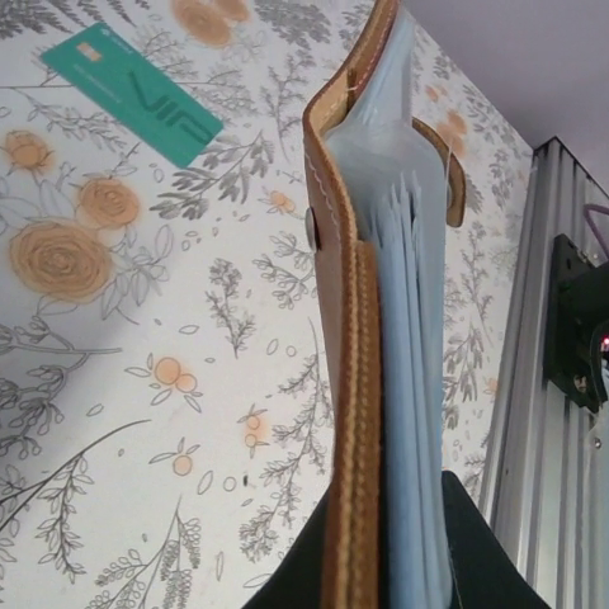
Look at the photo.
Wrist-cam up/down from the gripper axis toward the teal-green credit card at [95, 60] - up
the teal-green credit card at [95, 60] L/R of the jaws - left
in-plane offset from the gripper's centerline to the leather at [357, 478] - 0.005m to the left, 0.028m up
